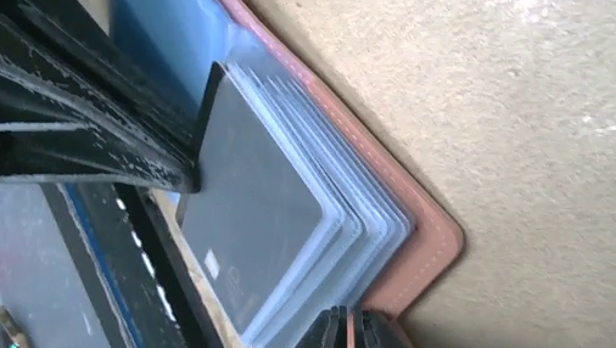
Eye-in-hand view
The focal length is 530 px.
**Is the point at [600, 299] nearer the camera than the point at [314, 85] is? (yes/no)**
yes

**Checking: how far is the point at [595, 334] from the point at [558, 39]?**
approximately 6.1 cm

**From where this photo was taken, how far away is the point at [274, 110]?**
approximately 14.0 cm

